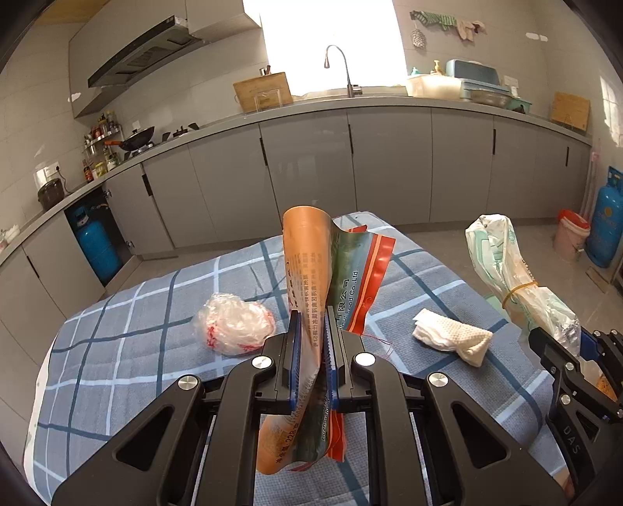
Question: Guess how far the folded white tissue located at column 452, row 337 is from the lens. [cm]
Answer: about 23.7 centimetres

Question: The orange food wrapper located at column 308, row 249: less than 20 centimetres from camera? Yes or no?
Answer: yes

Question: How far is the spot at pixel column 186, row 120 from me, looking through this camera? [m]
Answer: about 1.483 metres

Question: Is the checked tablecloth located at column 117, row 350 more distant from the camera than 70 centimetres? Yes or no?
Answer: no

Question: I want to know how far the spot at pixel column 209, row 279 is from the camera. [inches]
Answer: about 17.1 inches

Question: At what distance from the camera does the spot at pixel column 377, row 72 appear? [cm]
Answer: about 123.5 centimetres

